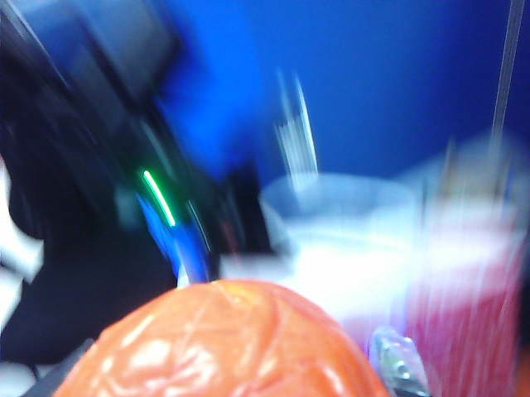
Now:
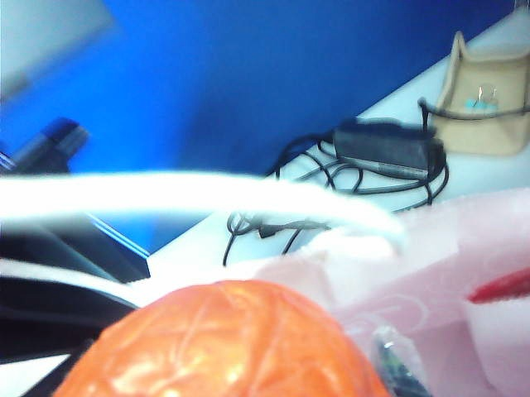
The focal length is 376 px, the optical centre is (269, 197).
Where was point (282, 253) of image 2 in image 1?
hidden
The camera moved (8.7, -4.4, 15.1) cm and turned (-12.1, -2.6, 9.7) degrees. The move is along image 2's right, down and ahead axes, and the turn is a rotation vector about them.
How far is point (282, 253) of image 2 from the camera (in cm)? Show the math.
Match in image 1: hidden, so can't triangulate
Depth: about 43.0 cm
